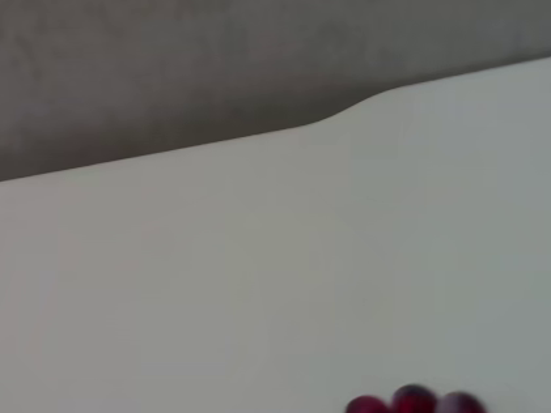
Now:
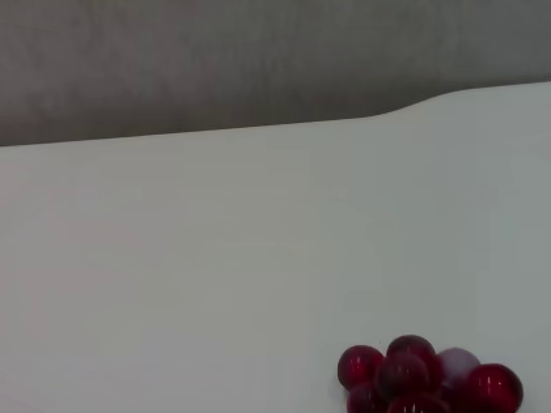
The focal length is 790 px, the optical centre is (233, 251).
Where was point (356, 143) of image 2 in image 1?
[297, 151]
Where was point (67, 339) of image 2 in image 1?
[46, 377]
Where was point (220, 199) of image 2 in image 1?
[175, 221]
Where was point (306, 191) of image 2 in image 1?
[255, 205]
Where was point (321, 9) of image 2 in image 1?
[248, 27]
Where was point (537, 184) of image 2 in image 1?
[464, 177]
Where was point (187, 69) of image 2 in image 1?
[130, 95]
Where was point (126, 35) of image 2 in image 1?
[67, 70]
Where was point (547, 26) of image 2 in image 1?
[461, 20]
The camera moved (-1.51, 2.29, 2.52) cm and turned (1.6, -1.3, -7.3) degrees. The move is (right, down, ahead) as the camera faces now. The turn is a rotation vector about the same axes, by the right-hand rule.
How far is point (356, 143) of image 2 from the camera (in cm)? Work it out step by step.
In image 1: (297, 151)
Lens distortion: small
Corrected for the turn = (297, 151) rotated by (-1.6, 1.3, 7.3) degrees = (326, 183)
Disparity in y = 183 - 143 = 40 px
Pixels from centre = 183 - 251 = -68 px
Depth = (focal length × move down - pixels from centre × move ahead) / disparity = (790 × 2.29 - (-68) × 2.52) / 40 = (1809.1 - (-171.36)) / 40 = 1980.46 / 40 = 49.5 cm
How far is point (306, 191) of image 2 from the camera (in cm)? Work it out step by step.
In image 1: (255, 205)
Lens distortion: small
Corrected for the turn = (255, 205) rotated by (-1.6, 1.3, 7.3) degrees = (277, 231)
Disparity in y = 231 - 191 = 40 px
Pixels from centre = 231 - 251 = -20 px
Depth = (focal length × move down - pixels from centre × move ahead) / disparity = (790 × 2.29 - (-20) × 2.52) / 40 = (1809.1 - (-50.4)) / 40 = 1859.5 / 40 = 46.5 cm
